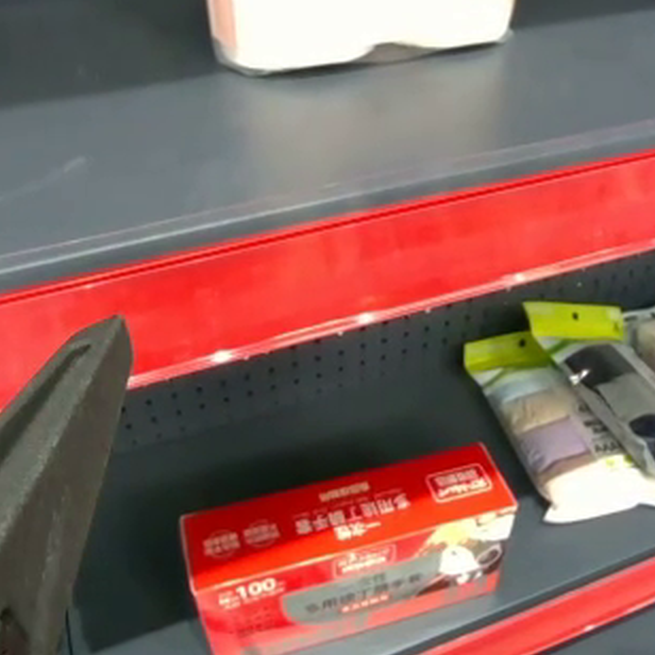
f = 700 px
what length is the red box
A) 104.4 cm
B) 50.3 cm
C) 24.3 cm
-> C) 24.3 cm
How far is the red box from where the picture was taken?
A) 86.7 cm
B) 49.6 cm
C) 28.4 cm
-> B) 49.6 cm
